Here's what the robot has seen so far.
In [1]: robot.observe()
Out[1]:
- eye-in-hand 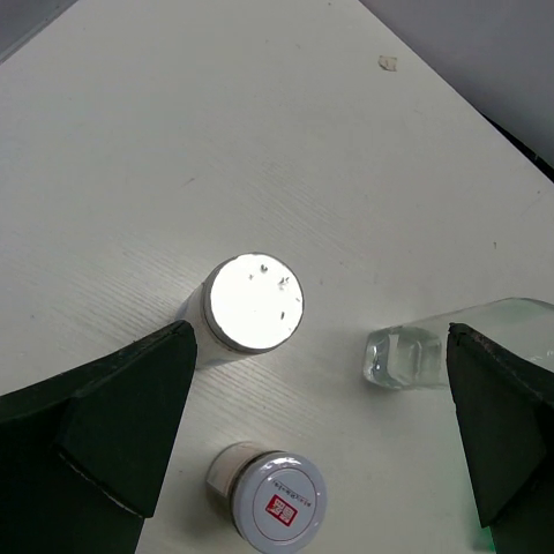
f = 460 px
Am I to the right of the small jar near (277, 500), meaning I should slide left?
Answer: Yes.
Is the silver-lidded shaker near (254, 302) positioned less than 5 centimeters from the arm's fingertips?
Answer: No.
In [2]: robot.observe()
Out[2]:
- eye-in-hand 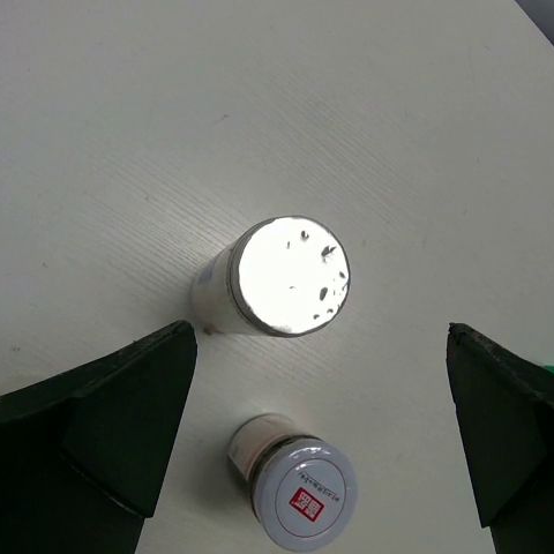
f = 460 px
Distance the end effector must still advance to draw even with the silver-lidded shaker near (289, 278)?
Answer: ~5.4 centimeters.
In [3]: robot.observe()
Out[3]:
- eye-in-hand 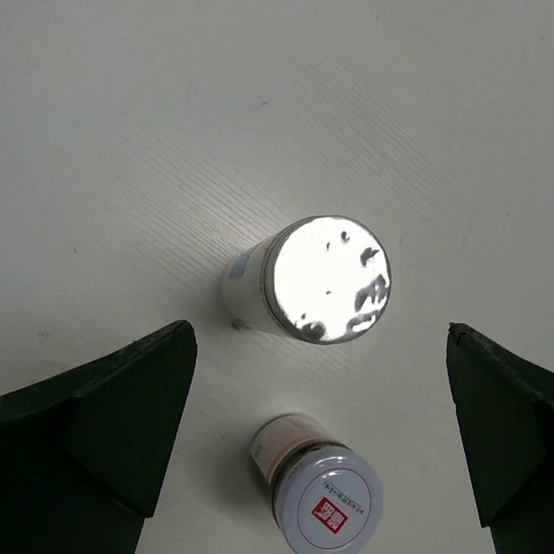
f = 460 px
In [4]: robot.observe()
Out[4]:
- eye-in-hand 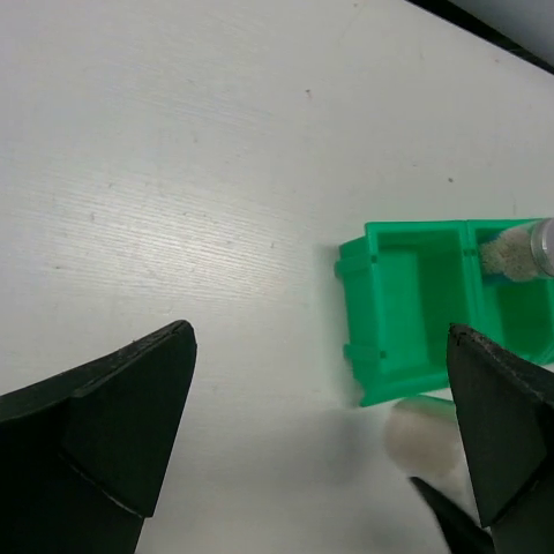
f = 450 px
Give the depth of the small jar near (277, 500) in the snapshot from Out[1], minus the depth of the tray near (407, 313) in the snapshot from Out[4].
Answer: -23.4 centimeters.
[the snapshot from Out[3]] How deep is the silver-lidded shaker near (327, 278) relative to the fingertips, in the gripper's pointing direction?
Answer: ~4.5 centimeters.
